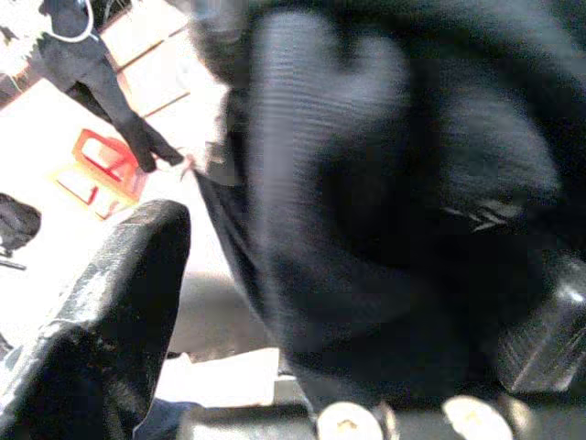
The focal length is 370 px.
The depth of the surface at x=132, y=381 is six centimetres.
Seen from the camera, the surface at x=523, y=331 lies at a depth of seven centimetres.
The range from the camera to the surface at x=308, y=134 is six centimetres.
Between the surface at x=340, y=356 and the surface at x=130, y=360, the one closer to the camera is the surface at x=130, y=360.
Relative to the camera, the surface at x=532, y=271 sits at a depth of seven centimetres.
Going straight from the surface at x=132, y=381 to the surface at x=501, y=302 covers seven centimetres.
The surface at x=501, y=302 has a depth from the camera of seven centimetres.
